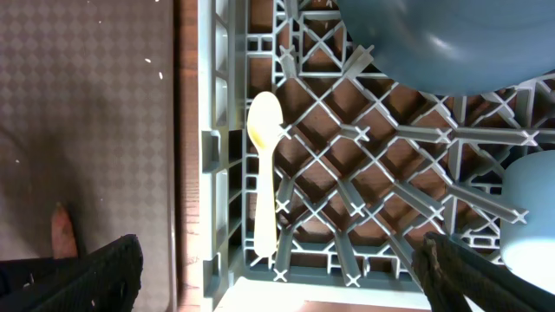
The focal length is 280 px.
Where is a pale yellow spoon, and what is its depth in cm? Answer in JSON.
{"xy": [264, 173], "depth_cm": 26.4}
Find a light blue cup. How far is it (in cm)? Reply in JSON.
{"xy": [533, 208], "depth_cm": 18.8}
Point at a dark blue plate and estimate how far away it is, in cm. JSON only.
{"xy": [434, 43], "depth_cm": 17.5}
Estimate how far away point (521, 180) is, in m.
0.21
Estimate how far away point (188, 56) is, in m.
0.29
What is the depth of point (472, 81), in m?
0.19
